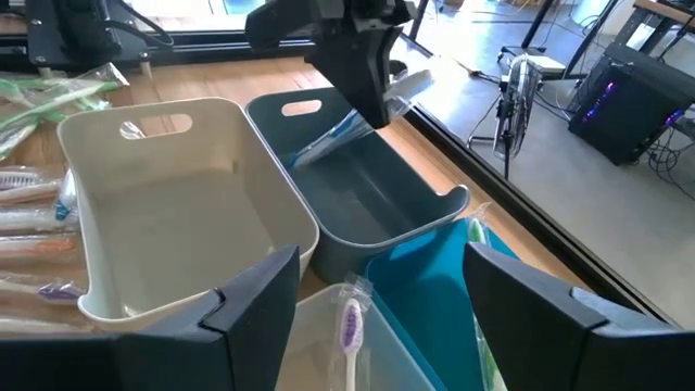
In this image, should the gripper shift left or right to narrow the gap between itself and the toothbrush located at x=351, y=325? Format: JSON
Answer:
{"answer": "left"}
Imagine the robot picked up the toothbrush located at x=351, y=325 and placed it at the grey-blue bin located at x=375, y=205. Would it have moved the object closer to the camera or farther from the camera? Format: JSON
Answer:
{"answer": "farther"}
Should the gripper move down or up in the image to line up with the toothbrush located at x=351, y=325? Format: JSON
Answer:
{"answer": "down"}
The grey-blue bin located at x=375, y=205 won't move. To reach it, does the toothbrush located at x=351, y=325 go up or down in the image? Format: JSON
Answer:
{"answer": "up"}
